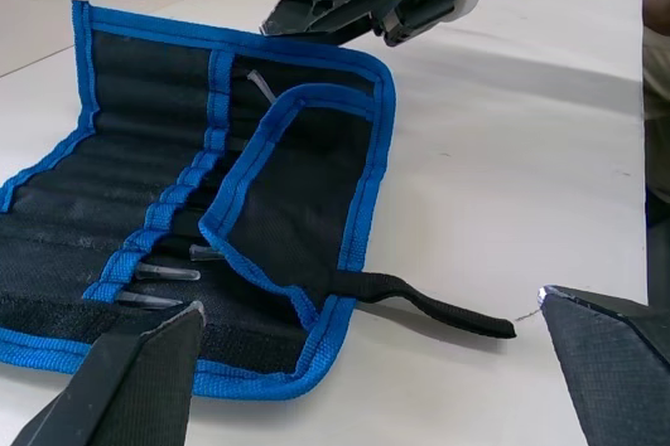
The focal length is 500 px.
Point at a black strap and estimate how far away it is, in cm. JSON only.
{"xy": [366, 287], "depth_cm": 18.4}
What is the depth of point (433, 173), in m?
0.250
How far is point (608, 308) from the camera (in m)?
0.079
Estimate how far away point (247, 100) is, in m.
0.245
